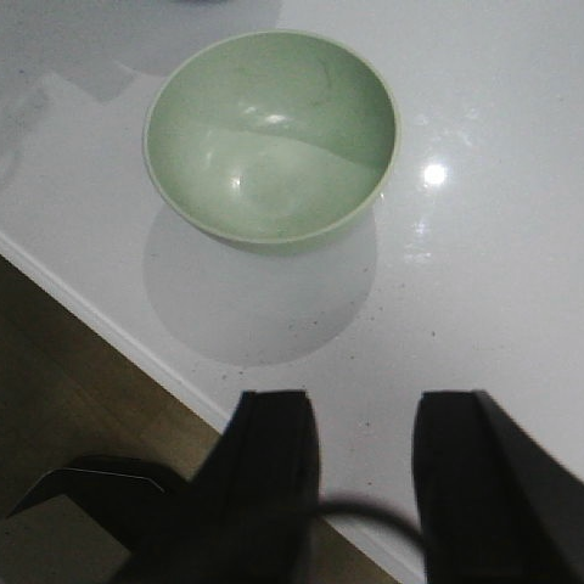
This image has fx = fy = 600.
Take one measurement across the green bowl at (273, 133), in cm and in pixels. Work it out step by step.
Real size ≈ 13.0 cm
Edge pixels: (145, 137), (397, 137)
Apparent size = 397 - 145 = 252 px
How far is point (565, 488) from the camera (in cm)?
8.1
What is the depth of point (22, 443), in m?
1.017
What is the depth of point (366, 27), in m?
0.423
